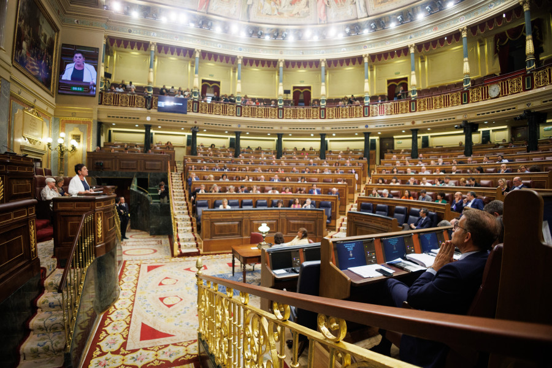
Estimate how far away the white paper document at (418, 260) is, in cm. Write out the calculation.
Endpoints: (406, 254), (433, 263)
True size ≈ 32.1 cm
Apparent size = √((433 − 406)² + (263 − 254)²) = 28 px
Focal length ≈ 270 px
Depth = focal length × true size ÷ apparent size = 270 × 32.1 ÷ 28 = 309.5 cm
